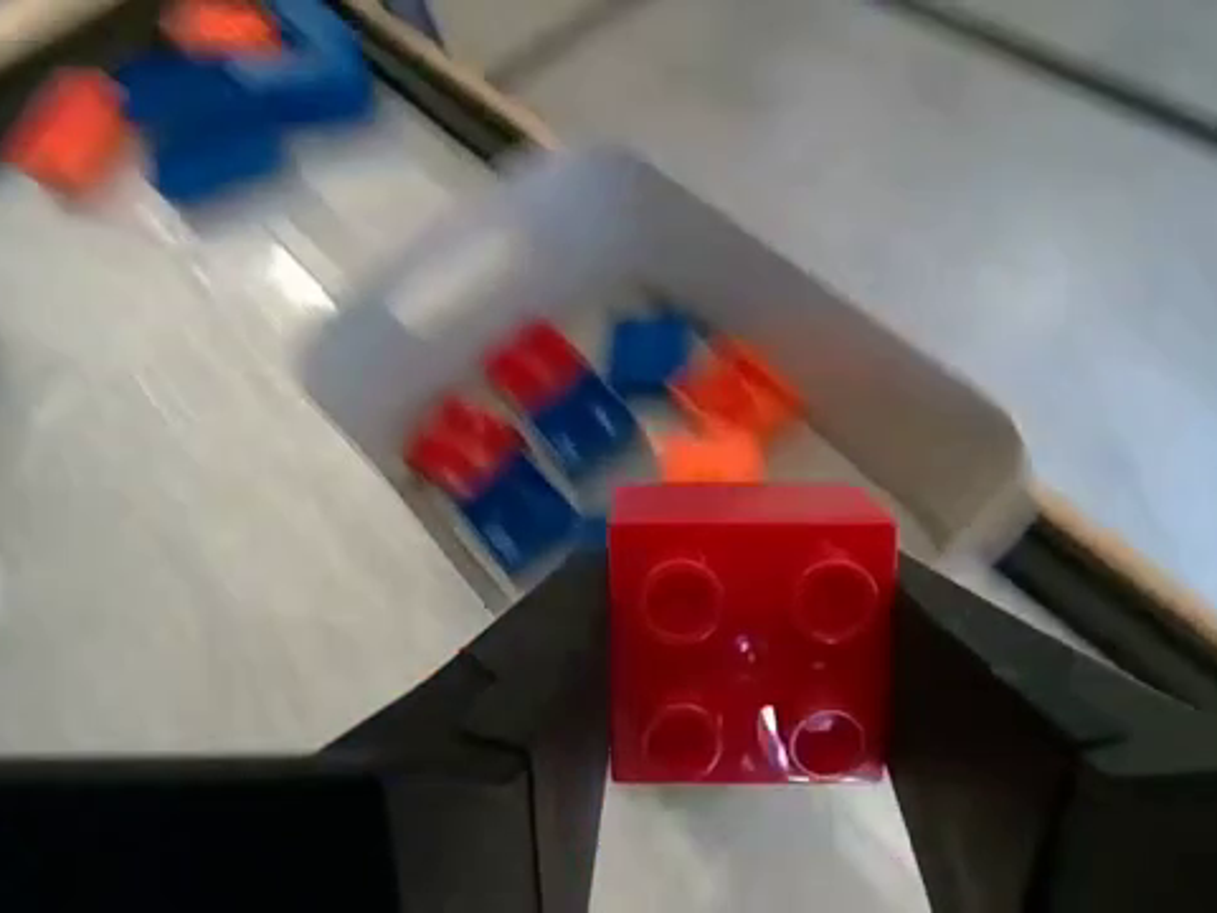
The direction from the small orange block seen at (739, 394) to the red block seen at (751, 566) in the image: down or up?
down
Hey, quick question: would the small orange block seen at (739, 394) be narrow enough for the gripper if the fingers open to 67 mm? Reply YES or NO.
YES
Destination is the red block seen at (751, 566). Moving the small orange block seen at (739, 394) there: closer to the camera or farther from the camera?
closer
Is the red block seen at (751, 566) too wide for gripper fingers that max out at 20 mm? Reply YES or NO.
YES
